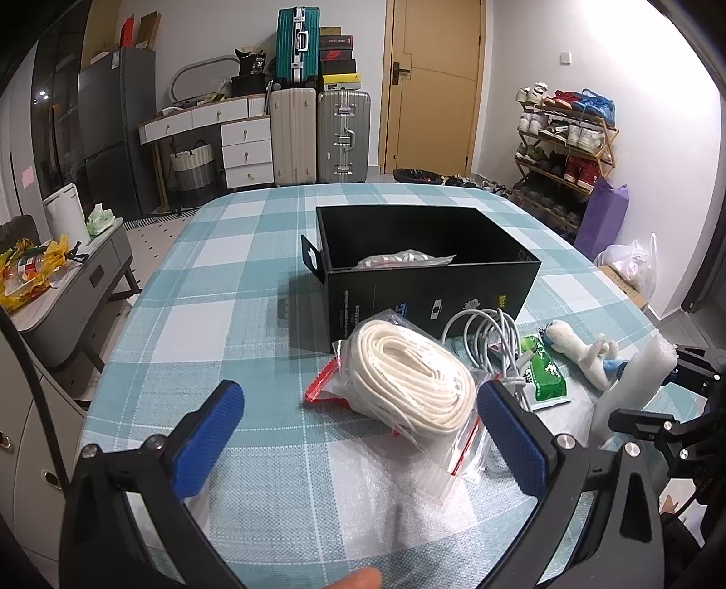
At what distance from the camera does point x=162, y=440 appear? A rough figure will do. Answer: Roughly 6 centimeters.
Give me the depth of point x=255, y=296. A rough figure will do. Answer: Roughly 26 centimeters.
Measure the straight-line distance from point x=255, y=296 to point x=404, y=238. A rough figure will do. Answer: Roughly 17 centimeters.
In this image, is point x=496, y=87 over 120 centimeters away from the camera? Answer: Yes.
